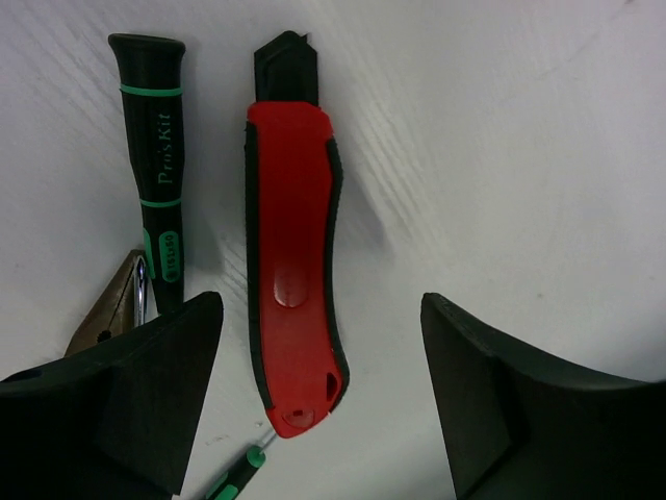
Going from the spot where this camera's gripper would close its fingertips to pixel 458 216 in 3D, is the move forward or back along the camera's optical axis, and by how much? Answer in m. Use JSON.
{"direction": "forward", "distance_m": 0.022}

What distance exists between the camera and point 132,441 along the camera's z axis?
85 millimetres

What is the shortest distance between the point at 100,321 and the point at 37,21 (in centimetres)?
9.9

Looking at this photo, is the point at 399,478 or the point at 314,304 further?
the point at 399,478

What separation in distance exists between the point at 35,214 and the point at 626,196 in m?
0.241

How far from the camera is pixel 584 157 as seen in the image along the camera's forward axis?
170mm

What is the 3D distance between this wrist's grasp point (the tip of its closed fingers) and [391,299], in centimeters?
4.7

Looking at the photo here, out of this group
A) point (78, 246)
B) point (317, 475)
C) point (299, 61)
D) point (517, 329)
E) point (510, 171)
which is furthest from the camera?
point (317, 475)

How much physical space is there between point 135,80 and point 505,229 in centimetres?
15.2

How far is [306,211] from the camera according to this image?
13.4 cm

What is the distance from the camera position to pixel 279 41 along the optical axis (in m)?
0.122

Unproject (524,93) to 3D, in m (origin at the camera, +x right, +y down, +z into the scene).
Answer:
(0.072, -0.061, 0.152)

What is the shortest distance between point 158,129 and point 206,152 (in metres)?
0.022

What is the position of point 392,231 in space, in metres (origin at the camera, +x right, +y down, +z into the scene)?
(0.024, -0.010, 0.168)

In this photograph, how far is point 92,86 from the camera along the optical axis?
12.4 centimetres

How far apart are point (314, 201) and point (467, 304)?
0.102m

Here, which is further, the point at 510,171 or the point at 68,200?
the point at 510,171

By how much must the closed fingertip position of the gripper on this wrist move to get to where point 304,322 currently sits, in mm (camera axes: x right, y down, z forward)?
(-6, 8, 1)

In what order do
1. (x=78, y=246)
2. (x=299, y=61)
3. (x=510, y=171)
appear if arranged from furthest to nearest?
1. (x=510, y=171)
2. (x=78, y=246)
3. (x=299, y=61)

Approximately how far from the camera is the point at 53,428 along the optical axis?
0.202 feet

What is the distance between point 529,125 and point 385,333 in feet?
0.355

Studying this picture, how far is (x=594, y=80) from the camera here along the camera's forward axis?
0.511 ft

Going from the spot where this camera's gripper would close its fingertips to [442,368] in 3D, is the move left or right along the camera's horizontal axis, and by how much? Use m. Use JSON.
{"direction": "right", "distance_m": 0.037}

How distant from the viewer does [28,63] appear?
0.118 metres

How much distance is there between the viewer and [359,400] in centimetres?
20.9

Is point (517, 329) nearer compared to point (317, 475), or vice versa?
point (517, 329)

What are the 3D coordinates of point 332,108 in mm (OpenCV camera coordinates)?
(-1, -51, 141)
